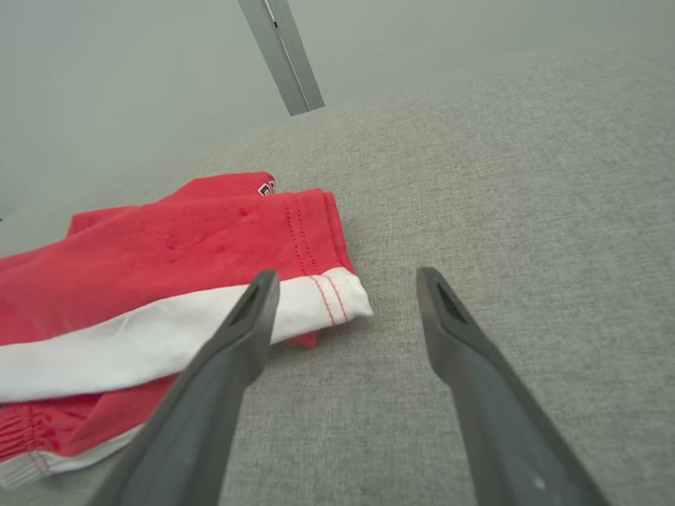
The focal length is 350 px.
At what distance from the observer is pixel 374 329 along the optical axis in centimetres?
14.7

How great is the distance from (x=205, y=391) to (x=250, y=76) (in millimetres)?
667

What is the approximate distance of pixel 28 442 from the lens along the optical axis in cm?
13.2

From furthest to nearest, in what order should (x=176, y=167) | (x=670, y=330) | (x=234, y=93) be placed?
(x=234, y=93) → (x=176, y=167) → (x=670, y=330)

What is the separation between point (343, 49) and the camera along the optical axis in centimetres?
57.3

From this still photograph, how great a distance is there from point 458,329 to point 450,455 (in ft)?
0.181

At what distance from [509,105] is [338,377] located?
0.670ft

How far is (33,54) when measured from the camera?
0.621 meters

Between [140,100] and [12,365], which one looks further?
[140,100]

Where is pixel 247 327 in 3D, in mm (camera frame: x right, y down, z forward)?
(-21, 18, 83)

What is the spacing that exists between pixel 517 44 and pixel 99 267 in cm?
64.2

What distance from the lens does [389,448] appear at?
11.8 cm

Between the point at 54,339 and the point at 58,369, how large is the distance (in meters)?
0.014

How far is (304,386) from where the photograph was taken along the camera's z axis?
0.141 metres

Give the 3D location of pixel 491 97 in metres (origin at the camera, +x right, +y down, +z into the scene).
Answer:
(0.108, -0.109, 0.242)

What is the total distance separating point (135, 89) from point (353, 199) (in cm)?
66.8

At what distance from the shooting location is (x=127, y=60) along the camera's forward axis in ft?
2.029

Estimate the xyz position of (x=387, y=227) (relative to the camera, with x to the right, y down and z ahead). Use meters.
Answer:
(0.026, -0.013, 0.183)

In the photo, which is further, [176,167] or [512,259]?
[176,167]

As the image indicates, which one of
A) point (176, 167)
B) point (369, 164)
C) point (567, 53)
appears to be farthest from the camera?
point (176, 167)

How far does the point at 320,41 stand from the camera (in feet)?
1.860

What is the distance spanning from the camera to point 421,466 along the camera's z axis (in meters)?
0.112

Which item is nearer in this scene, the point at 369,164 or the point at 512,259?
the point at 512,259
